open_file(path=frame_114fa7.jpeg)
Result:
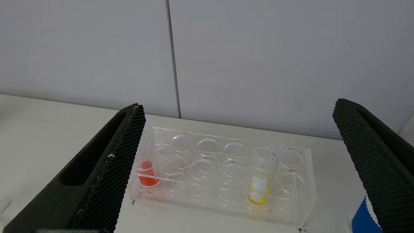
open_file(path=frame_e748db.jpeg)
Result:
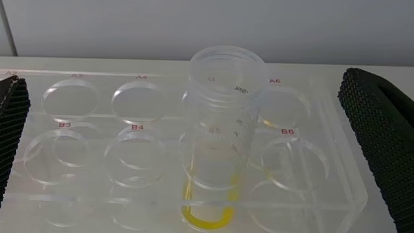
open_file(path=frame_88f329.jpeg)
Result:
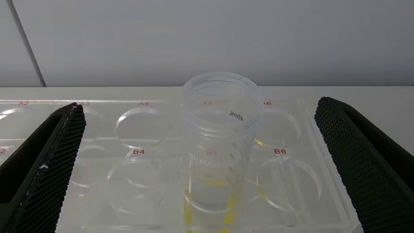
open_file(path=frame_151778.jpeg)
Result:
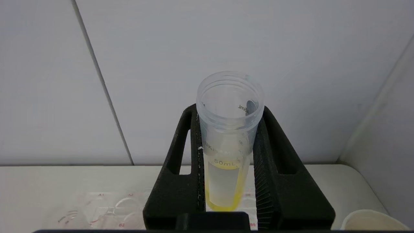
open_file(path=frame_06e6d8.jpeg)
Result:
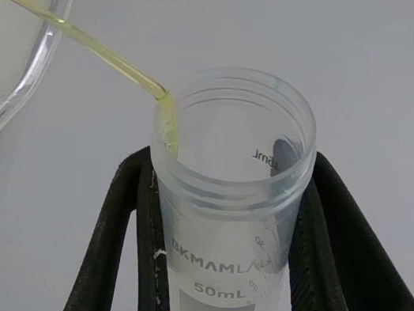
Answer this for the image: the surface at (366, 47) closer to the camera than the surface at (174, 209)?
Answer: no
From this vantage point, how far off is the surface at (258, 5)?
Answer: The surface at (258, 5) has a depth from the camera of 39.1cm.
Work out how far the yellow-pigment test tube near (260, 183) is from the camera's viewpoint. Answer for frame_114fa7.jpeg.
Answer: Seen from the camera, the yellow-pigment test tube near (260, 183) lies at a depth of 28.5cm.
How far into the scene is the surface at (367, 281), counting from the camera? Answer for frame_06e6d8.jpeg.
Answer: The surface at (367, 281) appears at a camera distance of 12.6cm.
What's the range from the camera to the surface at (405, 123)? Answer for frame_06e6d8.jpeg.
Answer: Measured from the camera, the surface at (405, 123) is 37.6cm away.
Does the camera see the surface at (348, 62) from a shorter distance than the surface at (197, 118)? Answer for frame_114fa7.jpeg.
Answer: yes
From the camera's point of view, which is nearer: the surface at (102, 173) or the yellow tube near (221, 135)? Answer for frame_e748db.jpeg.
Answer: Weighing the surface at (102, 173) against the yellow tube near (221, 135) for camera distance, the nearer is the yellow tube near (221, 135).
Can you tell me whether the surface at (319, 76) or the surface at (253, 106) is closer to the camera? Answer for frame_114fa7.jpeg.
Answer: Of the two, the surface at (319, 76) and the surface at (253, 106), the one nearest the camera is the surface at (319, 76).
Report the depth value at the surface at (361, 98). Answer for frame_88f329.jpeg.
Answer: The surface at (361, 98) appears at a camera distance of 31.1cm.
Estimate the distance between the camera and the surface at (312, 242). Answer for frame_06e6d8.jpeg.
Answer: The scene depth at the surface at (312, 242) is 13.4cm.
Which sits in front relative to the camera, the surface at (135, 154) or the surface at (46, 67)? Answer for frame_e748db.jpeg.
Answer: Of the two, the surface at (135, 154) and the surface at (46, 67), the one nearest the camera is the surface at (135, 154).
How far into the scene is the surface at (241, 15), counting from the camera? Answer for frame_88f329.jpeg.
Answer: The camera is separated from the surface at (241, 15) by 27.5cm.
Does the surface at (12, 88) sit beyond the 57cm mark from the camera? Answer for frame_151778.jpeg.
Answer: no
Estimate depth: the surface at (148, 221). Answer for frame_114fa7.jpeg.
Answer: Seen from the camera, the surface at (148, 221) lies at a depth of 33.3cm.
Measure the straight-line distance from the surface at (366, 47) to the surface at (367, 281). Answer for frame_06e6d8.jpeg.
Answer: The Euclidean distance from the surface at (366, 47) to the surface at (367, 281) measures 29.4cm.
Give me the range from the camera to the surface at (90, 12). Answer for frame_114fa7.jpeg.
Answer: The surface at (90, 12) sits 38.7cm from the camera.
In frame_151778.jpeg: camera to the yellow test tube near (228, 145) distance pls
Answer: The distance from the camera to the yellow test tube near (228, 145) is 10.7cm.
